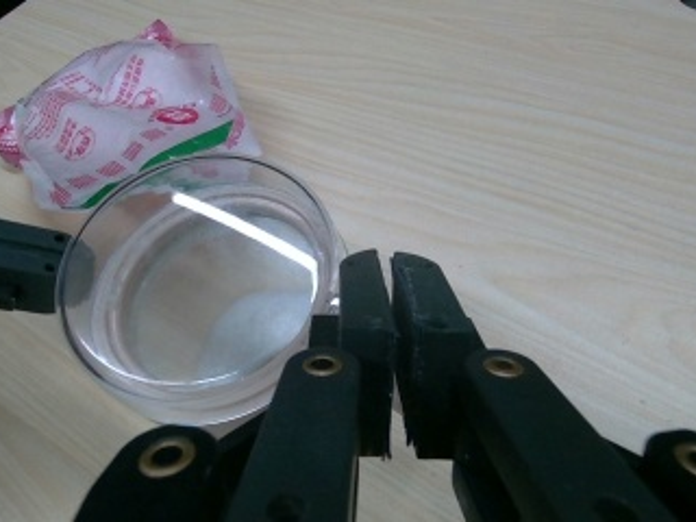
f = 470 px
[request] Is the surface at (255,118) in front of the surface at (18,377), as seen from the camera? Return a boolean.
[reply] false
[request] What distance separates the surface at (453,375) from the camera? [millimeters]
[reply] about 77 mm
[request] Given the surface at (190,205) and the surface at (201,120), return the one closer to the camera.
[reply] the surface at (190,205)
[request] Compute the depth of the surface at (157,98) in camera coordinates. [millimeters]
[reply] about 252 mm
